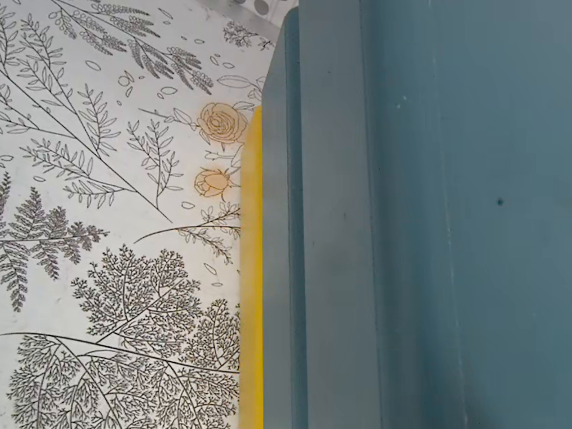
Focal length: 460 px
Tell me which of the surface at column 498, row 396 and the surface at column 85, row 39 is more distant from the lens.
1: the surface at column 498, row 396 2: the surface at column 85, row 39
2
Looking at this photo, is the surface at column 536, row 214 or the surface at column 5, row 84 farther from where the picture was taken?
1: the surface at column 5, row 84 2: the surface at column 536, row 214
1
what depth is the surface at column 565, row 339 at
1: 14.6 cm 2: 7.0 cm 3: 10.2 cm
3
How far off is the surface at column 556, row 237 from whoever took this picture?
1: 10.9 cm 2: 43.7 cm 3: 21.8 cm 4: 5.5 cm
1
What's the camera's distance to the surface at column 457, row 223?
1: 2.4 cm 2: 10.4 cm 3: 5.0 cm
2
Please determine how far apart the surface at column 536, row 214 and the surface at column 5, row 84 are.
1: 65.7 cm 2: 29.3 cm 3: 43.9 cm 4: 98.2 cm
2
